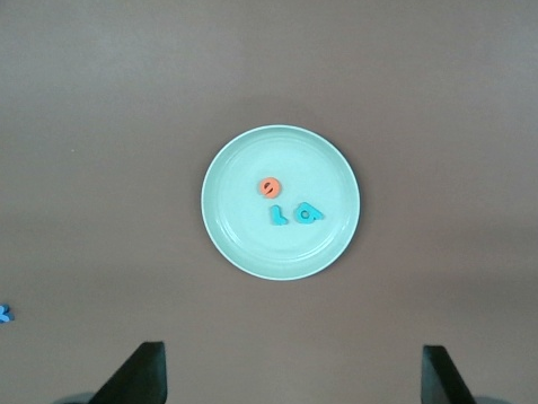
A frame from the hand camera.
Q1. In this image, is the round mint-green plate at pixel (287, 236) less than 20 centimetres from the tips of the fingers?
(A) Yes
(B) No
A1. (B)

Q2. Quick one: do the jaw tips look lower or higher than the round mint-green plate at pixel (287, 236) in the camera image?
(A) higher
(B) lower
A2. (B)

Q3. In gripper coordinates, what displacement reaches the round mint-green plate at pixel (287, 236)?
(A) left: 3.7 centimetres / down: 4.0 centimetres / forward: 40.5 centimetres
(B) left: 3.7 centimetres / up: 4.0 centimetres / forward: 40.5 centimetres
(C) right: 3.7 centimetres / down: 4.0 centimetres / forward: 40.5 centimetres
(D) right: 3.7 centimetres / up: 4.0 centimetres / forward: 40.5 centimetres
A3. (A)

